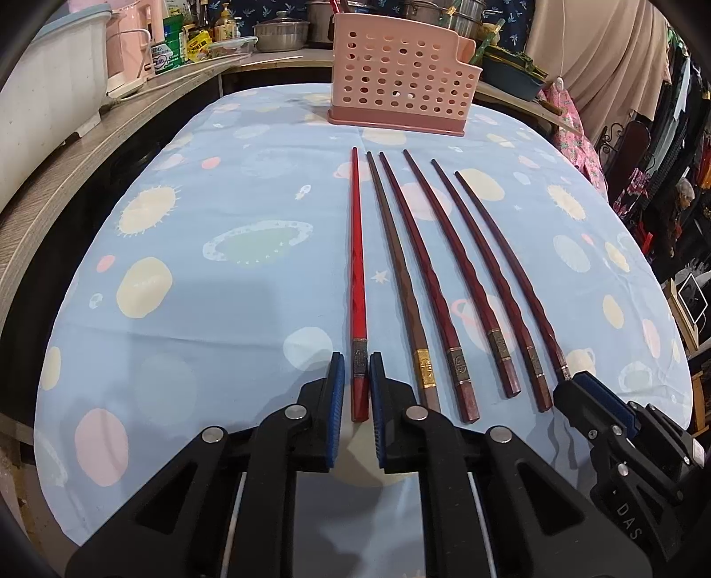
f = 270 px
Q: how far away is the surface at (x=457, y=209) from the camera in this shot
A: 8.2 inches
Q: camera to the surface at (x=168, y=376) distance pls
A: 4.4 inches
Q: Which lies at a shorter distance from the camera: the surface at (x=480, y=213) or the surface at (x=499, y=354)?
A: the surface at (x=499, y=354)
Q: Please estimate how far the surface at (x=446, y=300) lies from the surface at (x=361, y=521).
A: 5.0 inches
